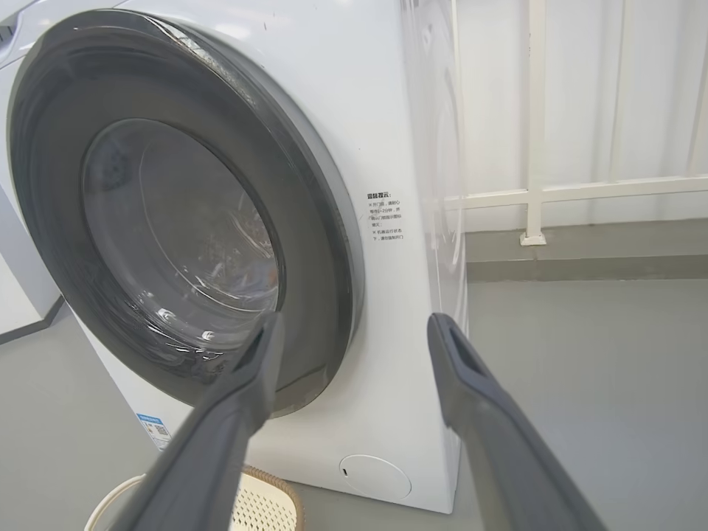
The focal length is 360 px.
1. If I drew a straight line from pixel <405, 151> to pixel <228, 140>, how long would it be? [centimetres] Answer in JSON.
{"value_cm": 14.9}
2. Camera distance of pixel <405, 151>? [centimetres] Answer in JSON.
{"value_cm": 28.6}
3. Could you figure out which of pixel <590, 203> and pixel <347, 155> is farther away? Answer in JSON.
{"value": "pixel <590, 203>"}
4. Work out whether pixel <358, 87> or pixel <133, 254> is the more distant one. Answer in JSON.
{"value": "pixel <133, 254>"}
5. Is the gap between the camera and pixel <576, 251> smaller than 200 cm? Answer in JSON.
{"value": true}
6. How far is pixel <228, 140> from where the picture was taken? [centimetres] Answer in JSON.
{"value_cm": 30.0}
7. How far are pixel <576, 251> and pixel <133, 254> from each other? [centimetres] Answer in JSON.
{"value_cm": 94.6}
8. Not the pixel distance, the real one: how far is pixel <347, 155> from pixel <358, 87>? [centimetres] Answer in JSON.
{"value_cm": 5.3}
